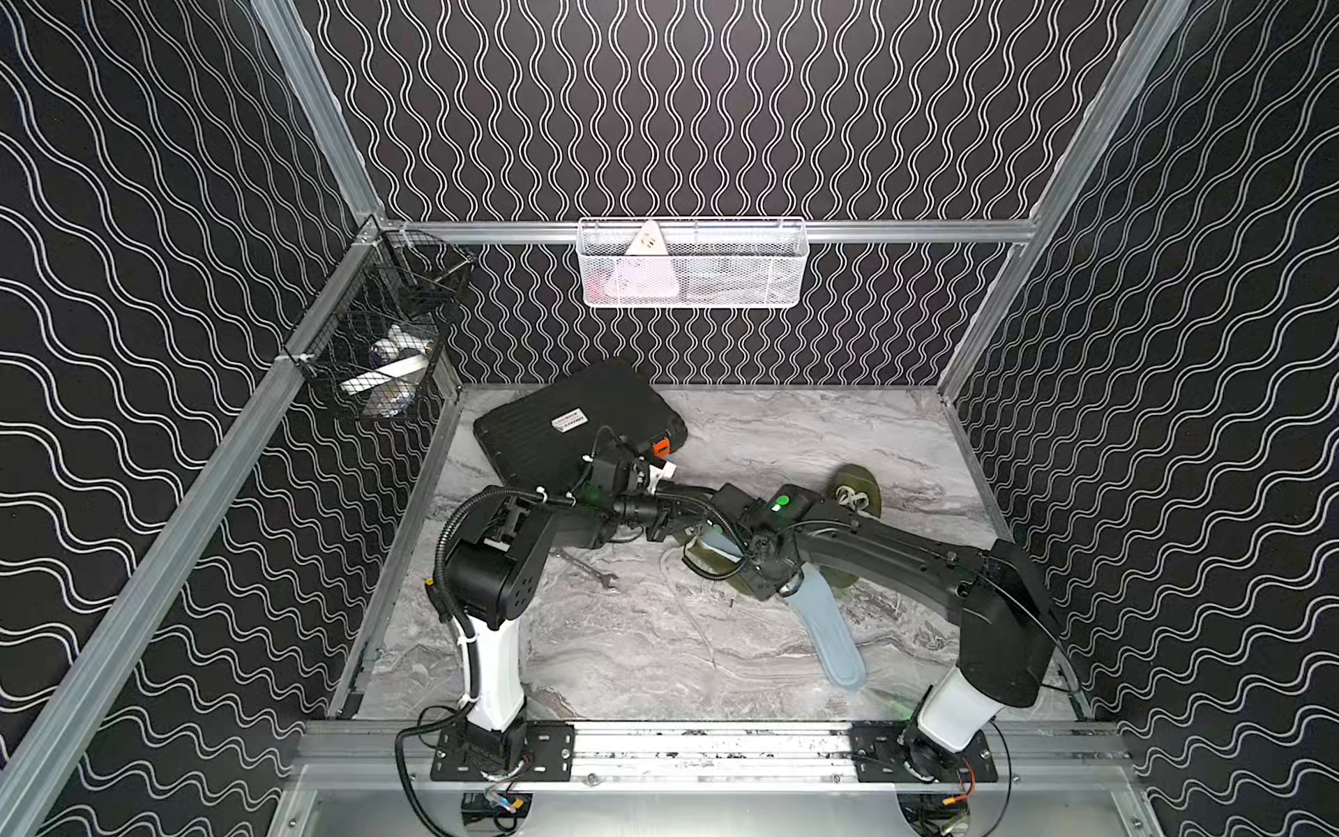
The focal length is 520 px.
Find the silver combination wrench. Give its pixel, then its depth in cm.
(606, 577), 93.1 cm
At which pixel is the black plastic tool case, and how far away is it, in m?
(548, 436), 1.058 m
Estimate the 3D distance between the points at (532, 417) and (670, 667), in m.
0.558
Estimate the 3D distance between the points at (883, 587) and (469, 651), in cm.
44.3
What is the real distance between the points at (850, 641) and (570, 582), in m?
0.487
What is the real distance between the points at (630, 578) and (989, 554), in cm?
60.2
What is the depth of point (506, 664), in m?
0.608
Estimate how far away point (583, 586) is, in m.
0.929
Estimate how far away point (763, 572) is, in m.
0.695
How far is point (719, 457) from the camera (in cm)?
111.1
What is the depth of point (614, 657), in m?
0.854
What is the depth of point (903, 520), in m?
1.006
